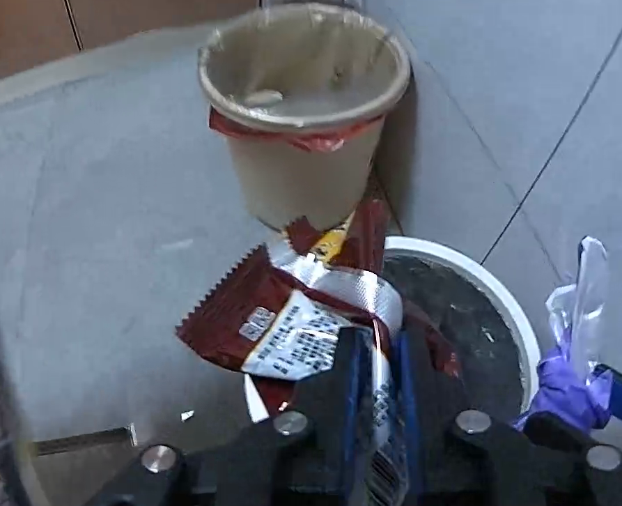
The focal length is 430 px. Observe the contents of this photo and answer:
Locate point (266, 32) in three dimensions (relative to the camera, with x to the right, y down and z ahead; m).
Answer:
(-0.076, -0.323, 0.574)

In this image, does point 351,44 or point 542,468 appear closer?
point 542,468

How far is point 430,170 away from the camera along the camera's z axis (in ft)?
1.781

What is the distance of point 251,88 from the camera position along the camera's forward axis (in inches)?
24.81

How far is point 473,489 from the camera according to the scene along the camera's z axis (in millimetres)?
65

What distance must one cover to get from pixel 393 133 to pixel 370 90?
0.089 metres

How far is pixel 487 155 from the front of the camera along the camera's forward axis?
1.306ft

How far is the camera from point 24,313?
61.1cm

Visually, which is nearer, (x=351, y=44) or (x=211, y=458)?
(x=211, y=458)

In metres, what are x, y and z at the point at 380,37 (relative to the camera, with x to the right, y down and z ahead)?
(0.091, -0.302, 0.543)

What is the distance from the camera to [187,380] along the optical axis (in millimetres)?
575

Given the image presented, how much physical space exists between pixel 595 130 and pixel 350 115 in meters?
0.264

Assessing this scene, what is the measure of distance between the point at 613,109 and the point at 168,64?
0.967 m

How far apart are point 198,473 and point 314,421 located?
0.090 ft

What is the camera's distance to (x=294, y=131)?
17.59 inches

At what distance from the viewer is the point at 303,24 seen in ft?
1.898

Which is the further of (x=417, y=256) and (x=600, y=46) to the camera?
(x=417, y=256)
